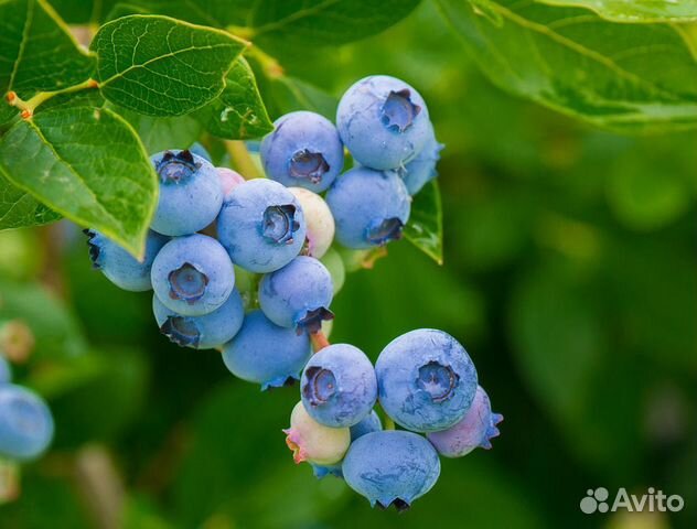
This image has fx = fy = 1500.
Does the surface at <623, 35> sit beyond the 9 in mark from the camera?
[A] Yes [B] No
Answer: A
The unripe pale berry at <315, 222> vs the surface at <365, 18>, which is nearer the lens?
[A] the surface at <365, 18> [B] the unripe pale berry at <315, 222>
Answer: B
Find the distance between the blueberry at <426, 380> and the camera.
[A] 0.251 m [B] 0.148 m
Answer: A
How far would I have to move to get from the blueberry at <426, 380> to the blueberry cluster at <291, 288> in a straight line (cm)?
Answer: 2.9 cm.
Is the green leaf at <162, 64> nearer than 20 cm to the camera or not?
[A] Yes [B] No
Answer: B
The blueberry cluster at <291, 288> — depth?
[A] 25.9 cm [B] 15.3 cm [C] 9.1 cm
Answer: A
